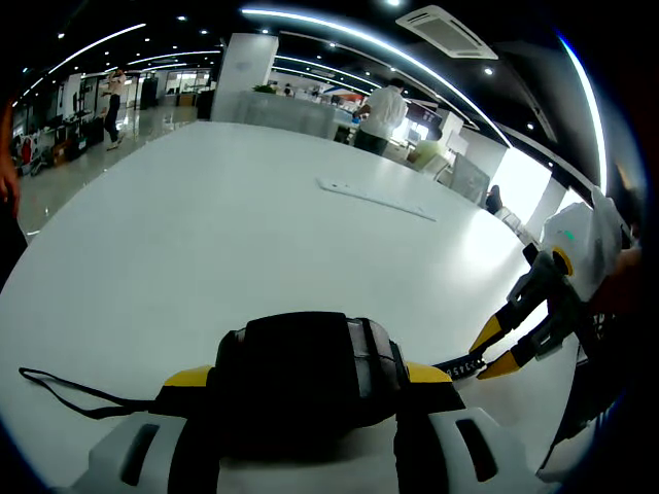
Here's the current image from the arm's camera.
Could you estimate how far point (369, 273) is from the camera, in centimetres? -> around 22.8 cm
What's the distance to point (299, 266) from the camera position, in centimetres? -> around 21.0 cm
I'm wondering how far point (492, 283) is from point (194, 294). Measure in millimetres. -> around 439 mm
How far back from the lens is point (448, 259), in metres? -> around 0.303 m
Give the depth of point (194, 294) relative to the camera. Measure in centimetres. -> around 15.5 cm
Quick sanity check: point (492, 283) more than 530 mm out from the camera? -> no
